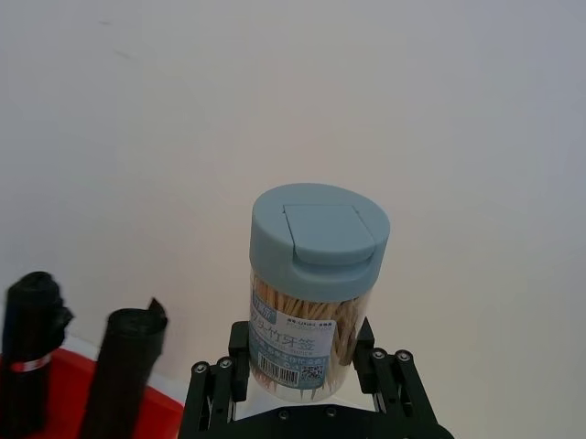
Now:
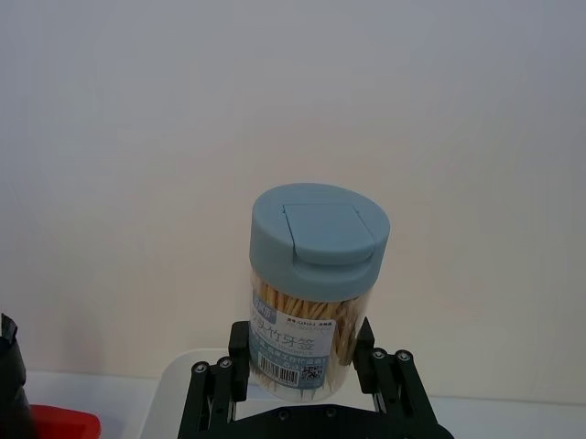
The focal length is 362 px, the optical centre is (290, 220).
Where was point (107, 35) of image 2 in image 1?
[297, 120]
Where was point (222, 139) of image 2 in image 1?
hidden
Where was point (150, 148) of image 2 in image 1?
hidden
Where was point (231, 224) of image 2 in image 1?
hidden
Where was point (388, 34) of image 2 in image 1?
[505, 174]
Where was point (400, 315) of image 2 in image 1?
[449, 407]
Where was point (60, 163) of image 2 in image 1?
[221, 195]
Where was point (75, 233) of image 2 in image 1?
[205, 251]
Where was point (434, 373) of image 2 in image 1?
out of view
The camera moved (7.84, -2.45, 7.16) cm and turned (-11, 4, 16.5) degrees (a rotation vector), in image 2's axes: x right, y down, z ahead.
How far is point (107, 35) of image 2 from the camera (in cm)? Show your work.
In image 1: (297, 120)
Lens distortion: small
Without the rotation = (297, 120) rotated by (11, -4, -16.5) degrees = (230, 47)
Disparity in x = 230 - 107 = 123 px
Pixels from centre = 230 - 290 = -60 px
Depth = (focal length * move right - pixels from centre * move ahead) / disparity = (362 * 7.84 - (-60) * 7.16) / 123 = (2838.08 - (-429.6)) / 123 = 3267.68 / 123 = 26.6 cm
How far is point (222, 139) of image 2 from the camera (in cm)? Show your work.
In image 1: hidden, so can't triangulate
Depth ~ 29.5 cm
